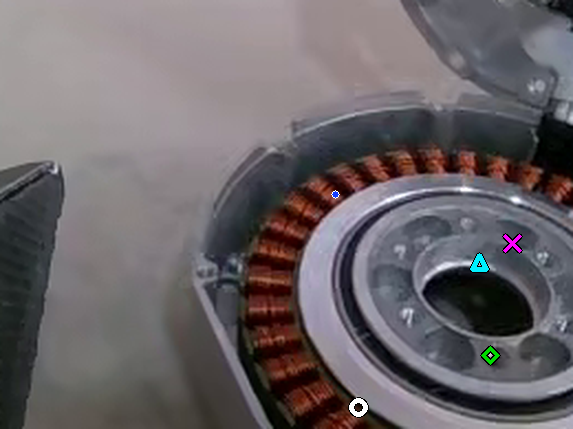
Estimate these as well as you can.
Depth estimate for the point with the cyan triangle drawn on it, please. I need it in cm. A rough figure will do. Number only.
15
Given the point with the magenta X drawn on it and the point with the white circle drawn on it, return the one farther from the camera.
point with the magenta X drawn on it
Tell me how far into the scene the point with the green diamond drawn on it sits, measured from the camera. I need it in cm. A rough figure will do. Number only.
14
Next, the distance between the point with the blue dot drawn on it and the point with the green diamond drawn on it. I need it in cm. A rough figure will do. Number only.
4
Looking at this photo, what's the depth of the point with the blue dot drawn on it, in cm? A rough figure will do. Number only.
16
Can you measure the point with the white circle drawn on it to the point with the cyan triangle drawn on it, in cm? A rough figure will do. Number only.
4
